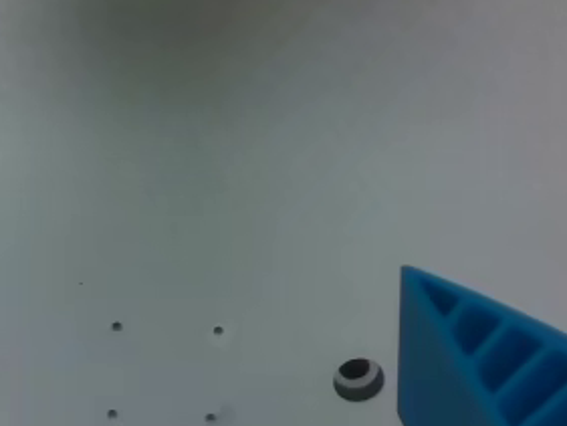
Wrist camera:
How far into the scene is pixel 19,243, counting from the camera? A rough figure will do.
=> 32cm
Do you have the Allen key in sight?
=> No
